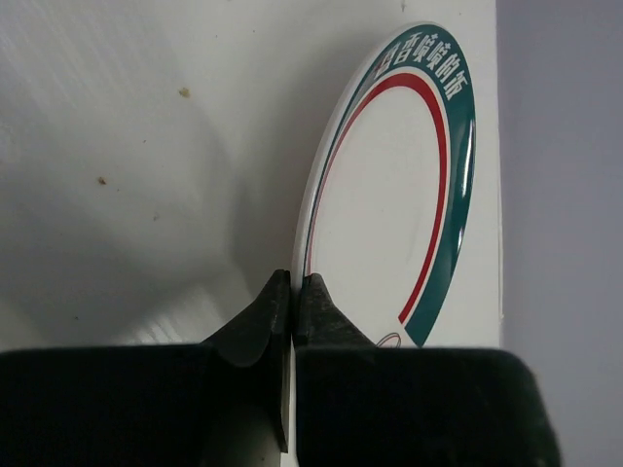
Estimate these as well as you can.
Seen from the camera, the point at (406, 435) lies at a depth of 1.2 inches.
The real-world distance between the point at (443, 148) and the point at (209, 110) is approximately 6.2 inches.
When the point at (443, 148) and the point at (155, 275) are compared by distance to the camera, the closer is the point at (155, 275).
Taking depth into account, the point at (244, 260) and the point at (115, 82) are 2.8 inches apart.
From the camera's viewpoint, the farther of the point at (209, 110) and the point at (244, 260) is the point at (244, 260).
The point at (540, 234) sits 17.2 inches from the camera.
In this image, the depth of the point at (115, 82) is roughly 4.0 inches.
